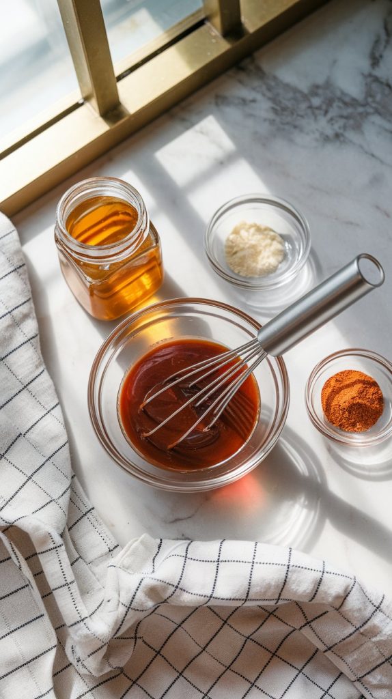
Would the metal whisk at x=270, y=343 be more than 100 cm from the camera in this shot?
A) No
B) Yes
A
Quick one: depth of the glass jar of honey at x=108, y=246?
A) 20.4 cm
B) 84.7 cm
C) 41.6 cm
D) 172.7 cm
B
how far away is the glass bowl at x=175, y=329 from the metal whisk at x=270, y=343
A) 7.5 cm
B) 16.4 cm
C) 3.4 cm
B
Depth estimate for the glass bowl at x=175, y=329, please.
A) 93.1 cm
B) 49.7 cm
A
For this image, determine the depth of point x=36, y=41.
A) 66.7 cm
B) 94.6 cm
B
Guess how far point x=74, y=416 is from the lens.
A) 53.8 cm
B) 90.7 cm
B
